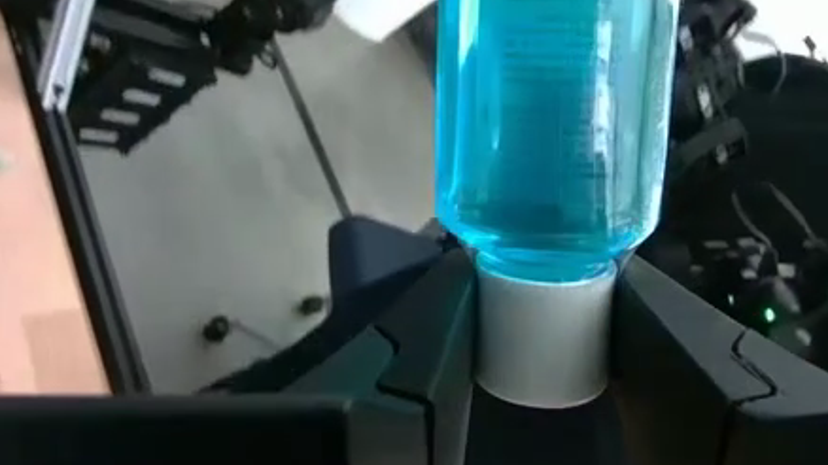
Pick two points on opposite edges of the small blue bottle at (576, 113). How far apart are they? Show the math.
Real size ≈ 3.6 cm
Endpoints: (437, 109), (667, 117)
Size in the image = √((667 - 437)² + (117 - 109)²) = 230 px
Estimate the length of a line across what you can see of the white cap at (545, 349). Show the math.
Real size ≈ 2.0 cm
Endpoints: (544, 407), (547, 282)
Size in the image = √((547 - 544)² + (407 - 282)²) = 125 px
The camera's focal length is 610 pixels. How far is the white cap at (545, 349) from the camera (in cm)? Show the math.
Distance = focal length × real size / size in the image = 610 × 2.0 / 125 = 9.8 cm
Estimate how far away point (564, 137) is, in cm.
8.8
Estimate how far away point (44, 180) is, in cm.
50.8
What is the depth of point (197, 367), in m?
1.576
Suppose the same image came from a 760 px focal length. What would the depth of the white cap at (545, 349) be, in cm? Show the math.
Distance = focal length × real size / size in the image = 760 × 2.0 / 125 = 12.2 cm
